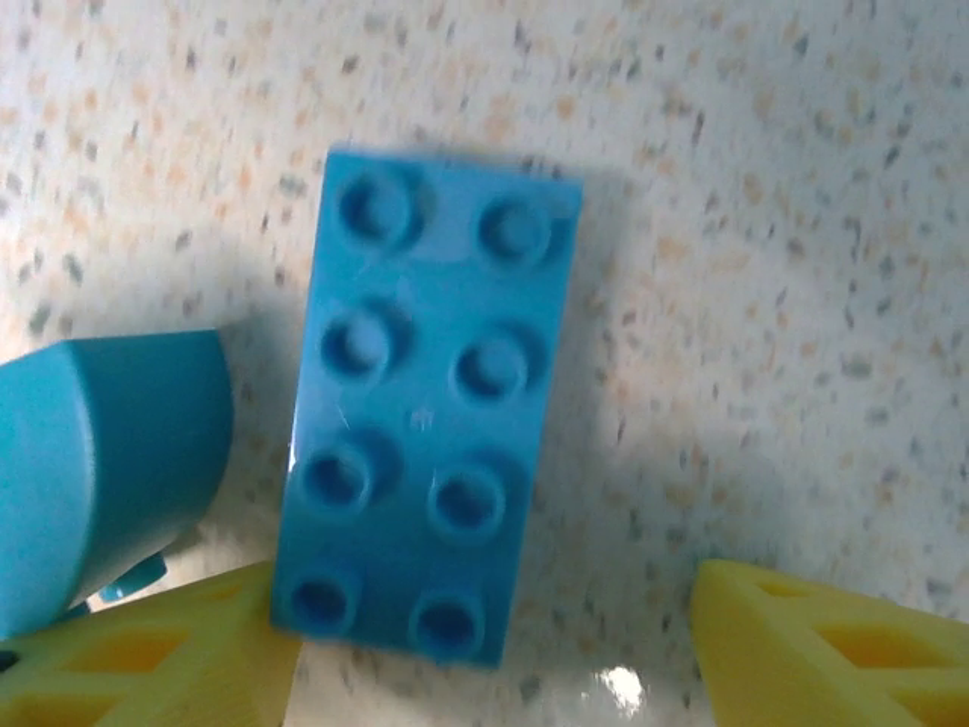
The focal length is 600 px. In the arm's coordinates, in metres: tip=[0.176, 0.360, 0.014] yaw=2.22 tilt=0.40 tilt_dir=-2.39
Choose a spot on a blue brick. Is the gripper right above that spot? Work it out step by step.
Blue brick: pixel (427, 485)
Going straight down, the gripper lands at: (495, 589)
Offset right in the image ≈ -0.008 m
Offset up in the image ≈ 0.021 m
Image right, in the arm's axes = (cos(yaw), sin(yaw)) = (cos(2.22), sin(2.22)) = (-0.605, 0.797)
Image up, in the arm's axes = (-sin(yaw), cos(yaw)) = (-0.797, -0.605)
Move = offset right × image right + offset up × image up = -0.008 × (-0.605, 0.797) + 0.021 × (-0.797, -0.605) = (-0.012, -0.019) m
Target = tip + move = (0.176, 0.360) + (-0.012, -0.019) = (0.164, 0.341) m
Distance to move = √((-0.012)² + (-0.019)²) = 0.022 m
Lined up (within 0.02 m)? 0.022 ≥ 0.02, so no
